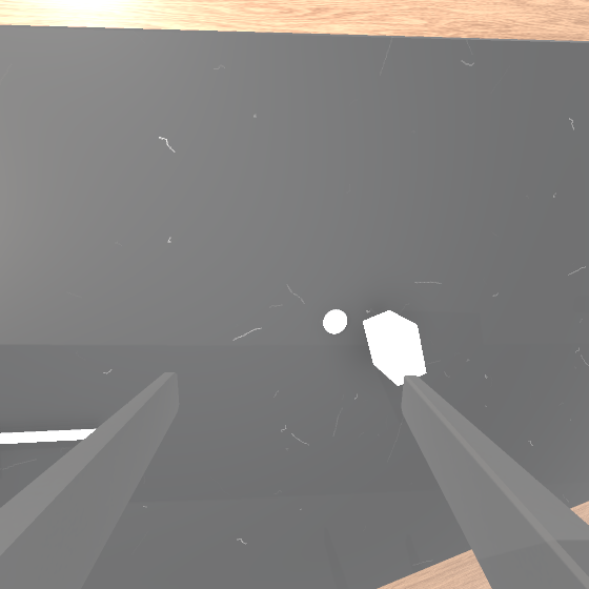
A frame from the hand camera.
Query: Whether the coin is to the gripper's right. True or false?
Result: True.
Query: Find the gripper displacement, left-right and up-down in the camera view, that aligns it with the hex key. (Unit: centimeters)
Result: Left: 16.0 cm and down: 8.7 cm.
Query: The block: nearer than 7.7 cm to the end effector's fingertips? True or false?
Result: False.
